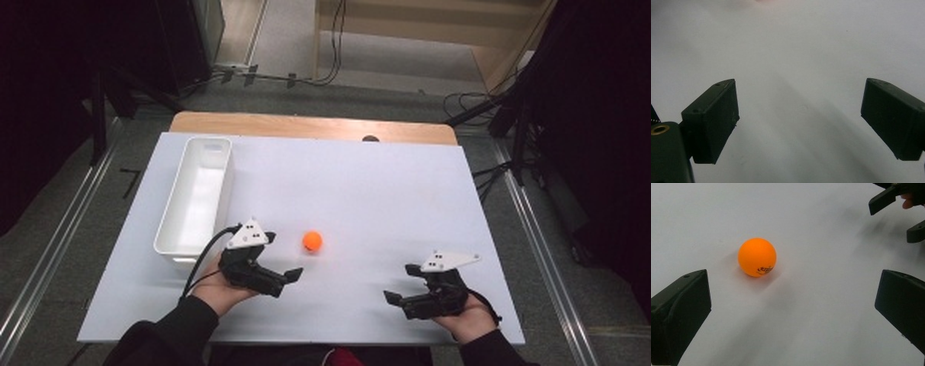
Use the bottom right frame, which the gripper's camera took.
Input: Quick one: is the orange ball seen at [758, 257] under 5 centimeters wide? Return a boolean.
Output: True
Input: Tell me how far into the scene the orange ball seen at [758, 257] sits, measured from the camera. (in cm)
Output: Roughly 16.1 centimeters.
